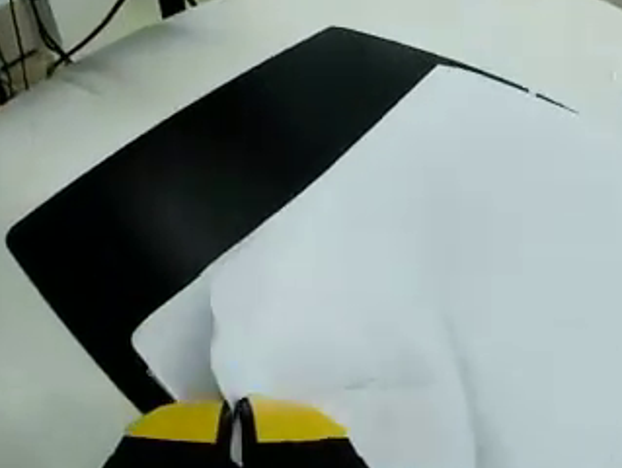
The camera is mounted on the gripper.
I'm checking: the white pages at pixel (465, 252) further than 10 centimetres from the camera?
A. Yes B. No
A
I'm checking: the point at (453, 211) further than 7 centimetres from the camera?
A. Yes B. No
A
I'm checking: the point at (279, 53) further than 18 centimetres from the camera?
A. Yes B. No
A
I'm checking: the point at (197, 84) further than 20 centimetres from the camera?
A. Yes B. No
A
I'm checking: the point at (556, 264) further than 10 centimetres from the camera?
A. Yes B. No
A
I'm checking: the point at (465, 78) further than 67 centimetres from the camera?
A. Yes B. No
B
